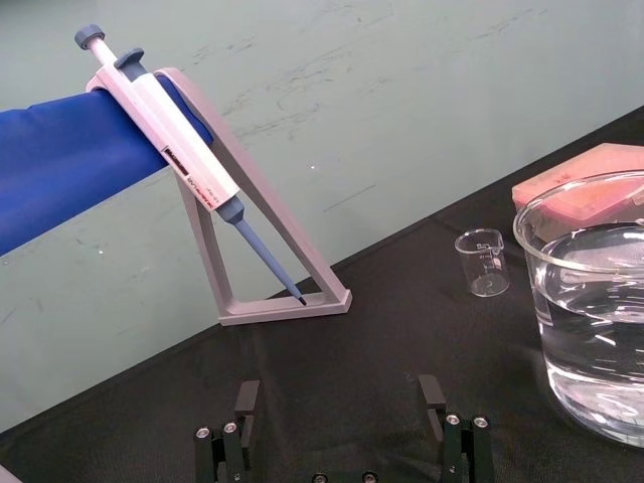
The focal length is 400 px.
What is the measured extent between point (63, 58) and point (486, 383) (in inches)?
23.00

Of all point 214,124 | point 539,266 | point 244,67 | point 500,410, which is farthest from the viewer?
point 244,67

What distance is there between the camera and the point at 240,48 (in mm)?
547

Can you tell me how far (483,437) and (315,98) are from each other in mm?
554

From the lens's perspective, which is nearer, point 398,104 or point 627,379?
point 627,379

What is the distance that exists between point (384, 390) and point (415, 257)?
0.144 m

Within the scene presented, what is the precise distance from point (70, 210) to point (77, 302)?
435mm

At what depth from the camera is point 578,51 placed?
0.711m

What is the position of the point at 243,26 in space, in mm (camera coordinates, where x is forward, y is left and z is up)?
(536, 112, 291)

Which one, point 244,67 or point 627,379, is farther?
point 244,67

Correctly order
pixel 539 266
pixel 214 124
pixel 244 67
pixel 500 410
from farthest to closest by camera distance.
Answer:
1. pixel 244 67
2. pixel 214 124
3. pixel 500 410
4. pixel 539 266

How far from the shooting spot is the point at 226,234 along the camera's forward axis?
25.27 inches

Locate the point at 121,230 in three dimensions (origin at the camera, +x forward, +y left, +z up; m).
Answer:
(0.597, 0.307, 0.016)

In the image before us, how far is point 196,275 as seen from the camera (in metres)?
0.666

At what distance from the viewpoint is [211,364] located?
366mm

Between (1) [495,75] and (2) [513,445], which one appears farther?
(1) [495,75]

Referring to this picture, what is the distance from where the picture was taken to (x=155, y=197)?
0.591 meters

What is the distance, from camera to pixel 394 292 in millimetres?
348

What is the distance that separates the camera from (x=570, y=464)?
0.196 m

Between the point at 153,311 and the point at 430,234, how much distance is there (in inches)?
19.44

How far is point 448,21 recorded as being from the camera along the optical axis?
2.031ft

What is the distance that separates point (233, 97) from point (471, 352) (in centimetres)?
47.4

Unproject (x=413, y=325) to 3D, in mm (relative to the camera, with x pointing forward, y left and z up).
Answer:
(311, -68, -65)
